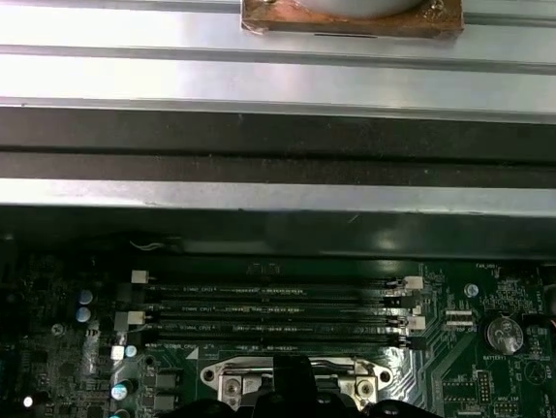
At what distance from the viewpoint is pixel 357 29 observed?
10.80 inches

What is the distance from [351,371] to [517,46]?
0.257m

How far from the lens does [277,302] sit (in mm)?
209

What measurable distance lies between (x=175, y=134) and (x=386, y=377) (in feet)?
0.613

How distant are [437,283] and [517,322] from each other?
5.0 cm

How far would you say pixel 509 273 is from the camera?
222 millimetres

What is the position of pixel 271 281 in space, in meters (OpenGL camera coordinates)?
(-0.004, -0.040, -0.212)

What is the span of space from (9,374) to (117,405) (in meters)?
0.059

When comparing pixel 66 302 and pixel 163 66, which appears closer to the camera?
pixel 66 302

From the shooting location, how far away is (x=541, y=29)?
0.285 m

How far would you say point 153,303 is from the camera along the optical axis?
20.0 centimetres

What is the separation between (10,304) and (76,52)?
6.75 inches

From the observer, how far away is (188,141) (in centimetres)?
7.1

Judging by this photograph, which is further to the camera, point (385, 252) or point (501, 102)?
point (501, 102)

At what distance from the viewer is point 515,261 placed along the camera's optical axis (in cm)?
21.9

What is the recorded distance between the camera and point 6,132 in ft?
0.227

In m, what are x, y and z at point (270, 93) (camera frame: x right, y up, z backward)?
(-0.005, 0.079, -0.263)

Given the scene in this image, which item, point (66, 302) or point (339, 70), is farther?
point (339, 70)

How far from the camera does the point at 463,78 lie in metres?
0.274

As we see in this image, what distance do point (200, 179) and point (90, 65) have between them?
24.1 cm

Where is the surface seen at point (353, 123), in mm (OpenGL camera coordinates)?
(14, 16, -72)
